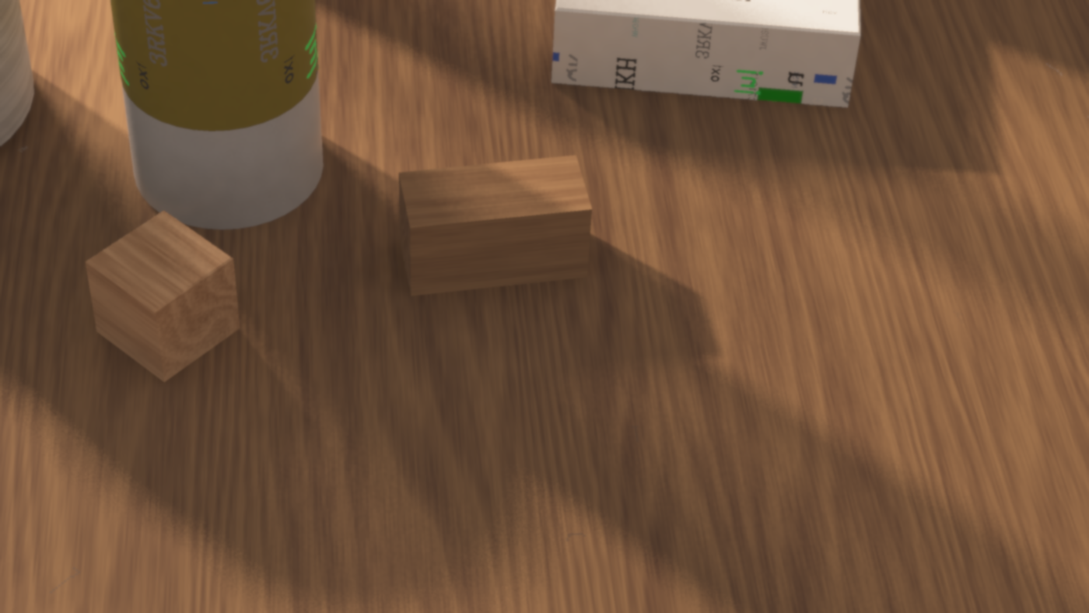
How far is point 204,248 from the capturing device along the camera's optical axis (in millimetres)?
610

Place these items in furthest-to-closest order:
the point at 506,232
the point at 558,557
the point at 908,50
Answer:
1. the point at 908,50
2. the point at 506,232
3. the point at 558,557

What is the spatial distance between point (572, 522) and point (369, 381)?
7.7cm

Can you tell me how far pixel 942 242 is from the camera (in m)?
0.666

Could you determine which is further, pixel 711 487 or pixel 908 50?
pixel 908 50

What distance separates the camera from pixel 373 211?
667mm

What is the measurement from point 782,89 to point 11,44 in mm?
249

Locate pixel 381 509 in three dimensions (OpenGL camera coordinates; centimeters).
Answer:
(-4.5, -5.6, -58.3)

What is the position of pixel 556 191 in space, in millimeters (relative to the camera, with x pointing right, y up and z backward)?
(4, 34, -634)

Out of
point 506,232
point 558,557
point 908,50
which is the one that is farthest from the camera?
point 908,50

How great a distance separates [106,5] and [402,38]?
0.104m

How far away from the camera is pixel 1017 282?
655 millimetres

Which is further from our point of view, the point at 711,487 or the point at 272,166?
the point at 272,166

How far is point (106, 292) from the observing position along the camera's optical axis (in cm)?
60.7

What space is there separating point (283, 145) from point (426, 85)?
0.265 ft

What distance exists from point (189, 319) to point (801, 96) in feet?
0.738

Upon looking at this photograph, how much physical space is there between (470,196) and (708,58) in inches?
4.46

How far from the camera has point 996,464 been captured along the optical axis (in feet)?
1.977

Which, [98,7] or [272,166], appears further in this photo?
[98,7]

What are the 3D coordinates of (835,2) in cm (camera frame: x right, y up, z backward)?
(9.5, 10.0, -69.9)

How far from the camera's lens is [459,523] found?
580 millimetres

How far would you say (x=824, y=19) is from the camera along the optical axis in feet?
2.271

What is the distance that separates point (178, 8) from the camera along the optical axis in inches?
23.56
